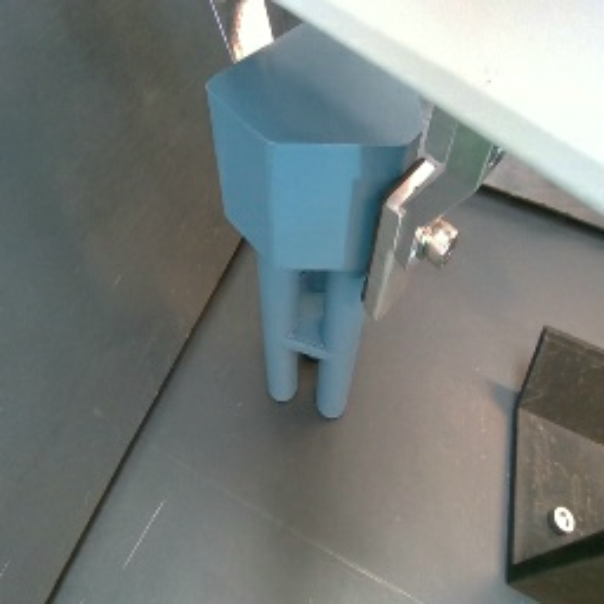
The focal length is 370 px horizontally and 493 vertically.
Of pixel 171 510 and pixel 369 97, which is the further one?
pixel 171 510

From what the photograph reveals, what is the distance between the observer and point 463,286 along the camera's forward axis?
27.6cm

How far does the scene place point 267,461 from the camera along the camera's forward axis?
215 mm

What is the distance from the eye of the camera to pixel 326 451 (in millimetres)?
218

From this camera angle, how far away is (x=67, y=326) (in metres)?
0.190

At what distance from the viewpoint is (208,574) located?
18.8 centimetres

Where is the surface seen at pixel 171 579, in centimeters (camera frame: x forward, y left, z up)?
(18.6, 6.3, -10.5)

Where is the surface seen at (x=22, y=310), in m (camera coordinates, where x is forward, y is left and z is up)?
(0.177, 0.132, -0.002)

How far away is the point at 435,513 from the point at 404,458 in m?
0.027

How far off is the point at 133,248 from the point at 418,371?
0.618 ft

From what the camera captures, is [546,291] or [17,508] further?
[546,291]

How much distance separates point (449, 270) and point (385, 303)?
0.541 ft

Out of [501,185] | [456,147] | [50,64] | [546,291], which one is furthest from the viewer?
[501,185]

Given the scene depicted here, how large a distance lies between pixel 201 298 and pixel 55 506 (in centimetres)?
11.8

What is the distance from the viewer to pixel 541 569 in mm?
165

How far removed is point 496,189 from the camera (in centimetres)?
31.1

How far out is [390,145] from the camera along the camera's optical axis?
0.118 metres

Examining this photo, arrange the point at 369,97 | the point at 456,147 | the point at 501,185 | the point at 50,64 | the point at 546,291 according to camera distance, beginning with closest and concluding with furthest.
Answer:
the point at 456,147, the point at 369,97, the point at 50,64, the point at 546,291, the point at 501,185

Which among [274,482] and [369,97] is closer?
[369,97]

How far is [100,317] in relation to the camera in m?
0.202

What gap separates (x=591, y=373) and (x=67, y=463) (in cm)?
29.0

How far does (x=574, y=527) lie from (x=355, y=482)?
11.5cm

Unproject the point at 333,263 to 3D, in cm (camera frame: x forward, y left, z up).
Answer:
(15.0, -1.6, 1.3)
